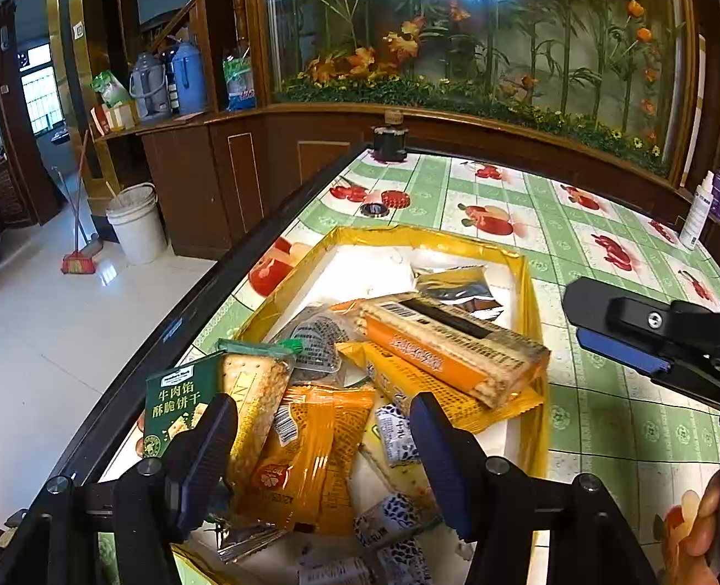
**i need the depth for the silver foil bag at [455, 284]
(in cm) Leave out the unit.**
25.9

**i need the depth for the orange biscuit pack at [450, 342]
(in cm) Leave out the unit.**
15.8

**i need the depth for the small dark jar at [389, 141]
(in cm) Leave out the unit.**
56.1

**i need the depth for the yellow-rimmed tray at [527, 284]
(in cm) Leave out the unit.**
25.5

**i need the depth for the green cracker box at [174, 406]
(in cm) Leave out the unit.**
14.1

**i need the depth for the spot at pixel [81, 178]
(in cm) Leave out the unit.**
152.5

